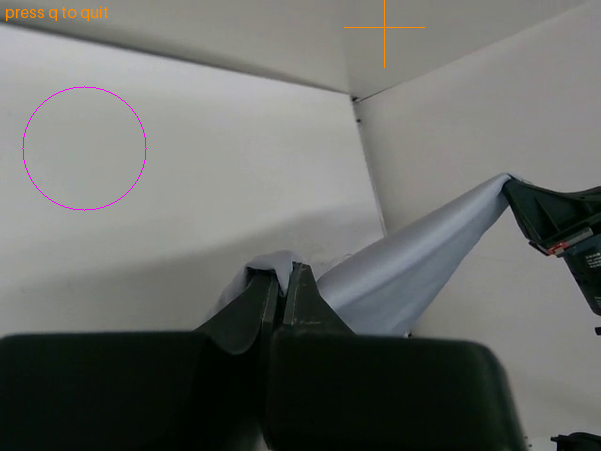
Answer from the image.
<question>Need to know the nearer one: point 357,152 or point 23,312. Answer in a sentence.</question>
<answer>Between point 23,312 and point 357,152, the nearer to the camera turns out to be point 23,312.</answer>
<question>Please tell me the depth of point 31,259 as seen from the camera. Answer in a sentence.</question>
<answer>The picture puts point 31,259 at a depth of 16.0 inches.</answer>
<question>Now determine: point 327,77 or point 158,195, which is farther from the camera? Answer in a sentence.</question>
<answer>Comparing point 327,77 with point 158,195, the object at greater depth is point 327,77.</answer>
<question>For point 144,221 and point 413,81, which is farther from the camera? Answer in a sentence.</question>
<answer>Between point 144,221 and point 413,81, the one lying at greater depth is point 413,81.</answer>
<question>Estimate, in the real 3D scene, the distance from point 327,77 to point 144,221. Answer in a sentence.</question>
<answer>Measured point to point, point 327,77 and point 144,221 are 20.7 inches apart.</answer>
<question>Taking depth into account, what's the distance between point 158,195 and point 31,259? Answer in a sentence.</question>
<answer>Point 158,195 and point 31,259 sit about 6.9 inches from each other.</answer>
